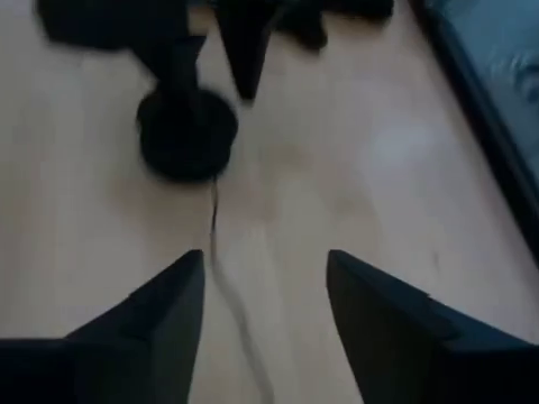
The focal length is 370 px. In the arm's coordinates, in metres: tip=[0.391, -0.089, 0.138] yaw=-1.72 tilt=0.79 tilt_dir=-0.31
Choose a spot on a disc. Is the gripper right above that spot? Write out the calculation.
Disc: at (186, 134)
Spot straight below the gripper: (215, 318)
Offset right in the picture ≈ -0.026 m
Offset up in the picture ≈ 0.126 m
Picture right, in the arm's axes = (cos(yaw), sin(yaw)) = (cos(-1.72), sin(-1.72)) = (-0.149, -0.989)
Picture up, in the arm's axes = (-sin(yaw), cos(yaw)) = (0.989, -0.149)
Move = offset right × picture right + offset up × picture up = -0.026 × (-0.149, -0.989) + 0.126 × (0.989, -0.149) = (0.128, 0.007) m
Goal = tip + move = (0.391, -0.089) + (0.128, 0.007) = (0.519, -0.082) m
Distance to move = √(0.128² + 0.007²) = 0.128 m
Lined up (within 0.02 m)? 0.128 ≥ 0.02, so no
